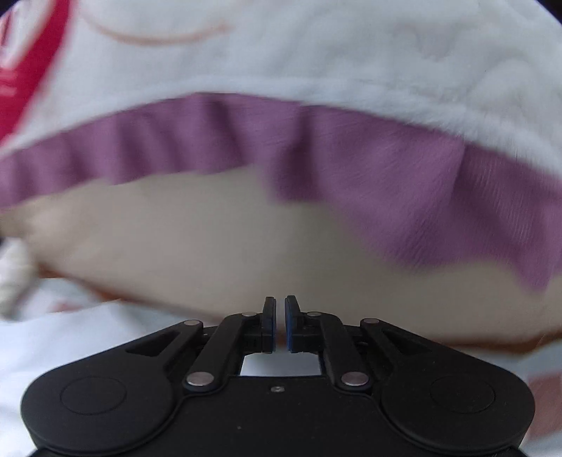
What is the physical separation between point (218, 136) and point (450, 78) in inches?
5.13

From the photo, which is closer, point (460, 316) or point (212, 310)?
point (460, 316)

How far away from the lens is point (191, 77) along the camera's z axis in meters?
0.123

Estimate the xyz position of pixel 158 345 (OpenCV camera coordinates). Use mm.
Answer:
(-40, 33, 78)

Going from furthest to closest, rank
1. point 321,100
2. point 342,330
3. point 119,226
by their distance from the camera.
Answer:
point 119,226 → point 321,100 → point 342,330

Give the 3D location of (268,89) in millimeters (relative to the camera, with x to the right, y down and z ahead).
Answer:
(-4, -79, 117)

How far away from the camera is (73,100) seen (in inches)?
5.41

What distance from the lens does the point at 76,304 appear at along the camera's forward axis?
0.327 m

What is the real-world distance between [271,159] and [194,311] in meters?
0.226

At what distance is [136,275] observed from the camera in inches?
11.67

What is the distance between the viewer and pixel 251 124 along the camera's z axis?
132 mm

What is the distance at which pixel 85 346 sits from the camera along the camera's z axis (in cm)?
26.5

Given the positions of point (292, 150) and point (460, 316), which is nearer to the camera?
point (292, 150)

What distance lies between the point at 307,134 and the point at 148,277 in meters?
0.256

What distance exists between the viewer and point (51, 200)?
9.98 inches

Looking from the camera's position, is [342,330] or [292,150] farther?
[292,150]

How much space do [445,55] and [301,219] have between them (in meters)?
0.137

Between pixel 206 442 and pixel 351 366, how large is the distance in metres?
0.041

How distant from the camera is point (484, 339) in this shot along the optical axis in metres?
0.202

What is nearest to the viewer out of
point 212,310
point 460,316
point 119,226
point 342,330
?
point 342,330

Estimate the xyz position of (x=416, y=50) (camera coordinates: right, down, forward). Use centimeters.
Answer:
(6.3, -8.7, 8.2)

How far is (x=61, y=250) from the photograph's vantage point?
0.335 m

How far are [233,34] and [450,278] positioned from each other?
225 millimetres
